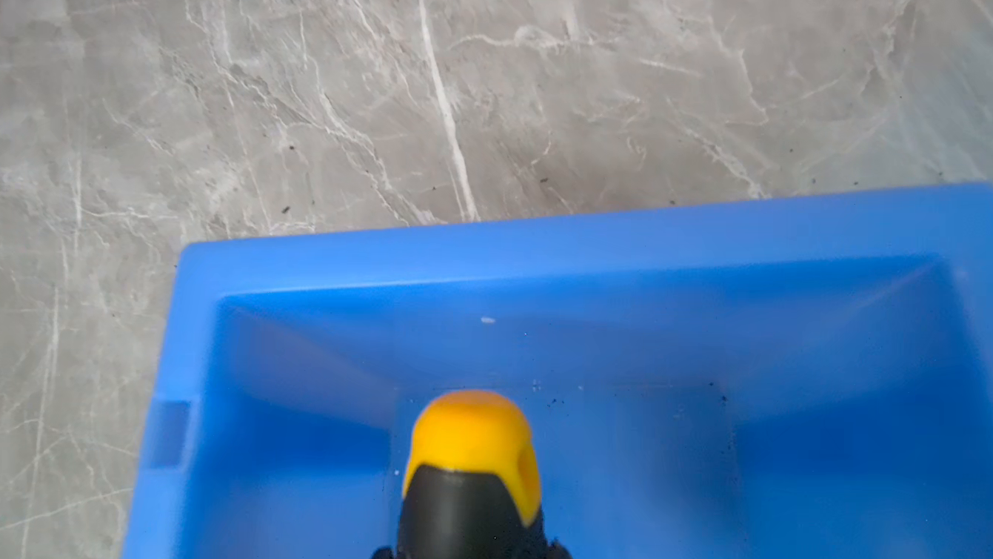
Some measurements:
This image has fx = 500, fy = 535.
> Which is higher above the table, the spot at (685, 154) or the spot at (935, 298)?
spot at (935, 298)
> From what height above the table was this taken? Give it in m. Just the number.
0.198
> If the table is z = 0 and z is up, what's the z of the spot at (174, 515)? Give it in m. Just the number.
0.110
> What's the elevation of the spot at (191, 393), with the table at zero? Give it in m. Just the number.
0.110
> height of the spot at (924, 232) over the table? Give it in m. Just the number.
0.111
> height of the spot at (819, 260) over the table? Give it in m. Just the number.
0.111
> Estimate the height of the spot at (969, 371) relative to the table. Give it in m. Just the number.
0.109
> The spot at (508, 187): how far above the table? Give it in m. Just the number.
0.000
